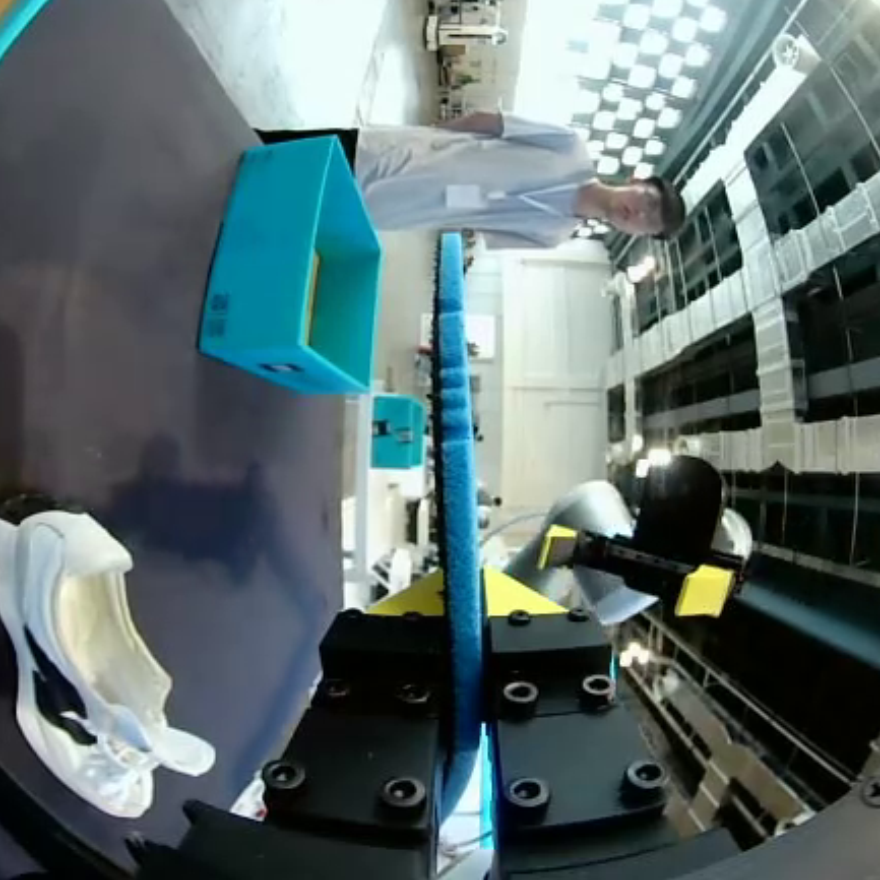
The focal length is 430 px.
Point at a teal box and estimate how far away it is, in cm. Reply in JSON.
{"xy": [397, 415], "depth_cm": 166.2}
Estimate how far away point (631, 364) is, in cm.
732.3
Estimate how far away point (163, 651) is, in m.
0.317
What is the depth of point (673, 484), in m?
0.299
